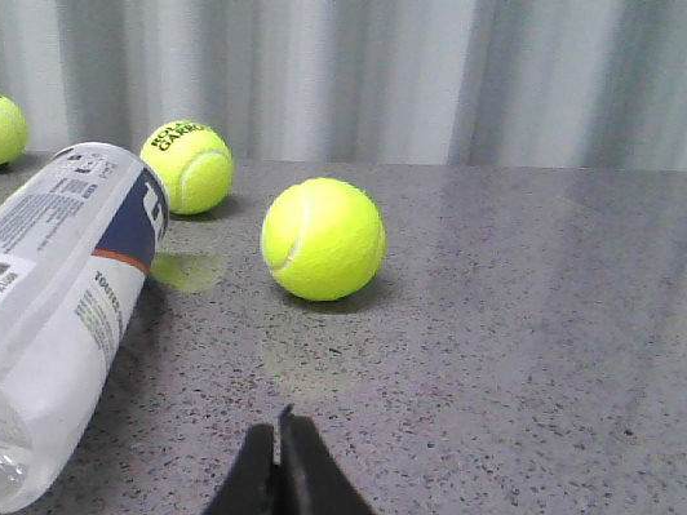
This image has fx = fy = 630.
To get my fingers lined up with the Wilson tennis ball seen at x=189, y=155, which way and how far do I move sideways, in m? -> 0.061 metres left
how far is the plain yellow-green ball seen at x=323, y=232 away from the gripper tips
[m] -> 0.214 metres
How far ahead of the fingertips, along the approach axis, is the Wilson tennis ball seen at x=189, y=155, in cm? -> 34.2 centimetres
